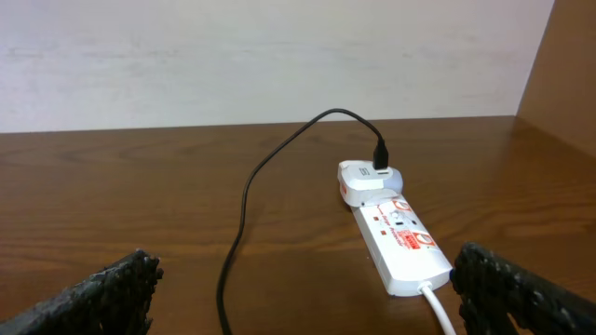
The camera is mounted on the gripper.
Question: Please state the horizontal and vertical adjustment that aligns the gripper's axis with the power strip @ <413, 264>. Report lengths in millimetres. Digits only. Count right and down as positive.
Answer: (+108, +128)

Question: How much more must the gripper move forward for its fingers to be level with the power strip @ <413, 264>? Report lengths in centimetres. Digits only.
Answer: 14.4

